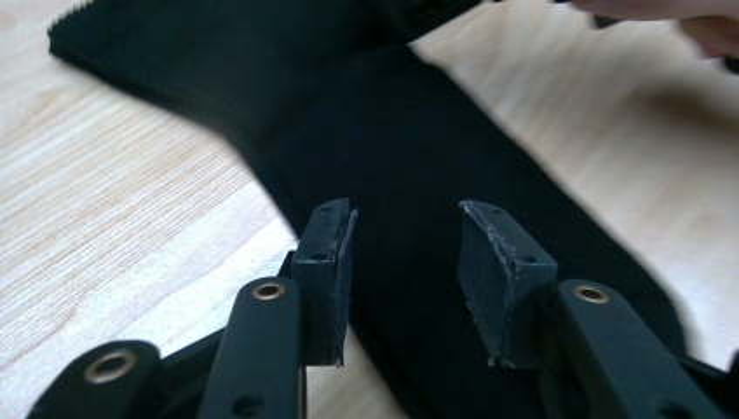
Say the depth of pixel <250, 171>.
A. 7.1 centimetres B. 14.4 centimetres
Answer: B
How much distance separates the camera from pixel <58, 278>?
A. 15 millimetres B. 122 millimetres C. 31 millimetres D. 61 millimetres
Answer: B
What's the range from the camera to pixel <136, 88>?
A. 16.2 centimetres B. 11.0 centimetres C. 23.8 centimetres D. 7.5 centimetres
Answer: A
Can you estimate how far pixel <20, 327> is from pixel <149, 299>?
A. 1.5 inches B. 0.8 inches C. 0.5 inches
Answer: A
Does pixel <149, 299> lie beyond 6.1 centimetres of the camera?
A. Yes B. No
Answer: A
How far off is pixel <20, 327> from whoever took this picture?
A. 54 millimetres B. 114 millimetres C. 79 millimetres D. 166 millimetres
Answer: B
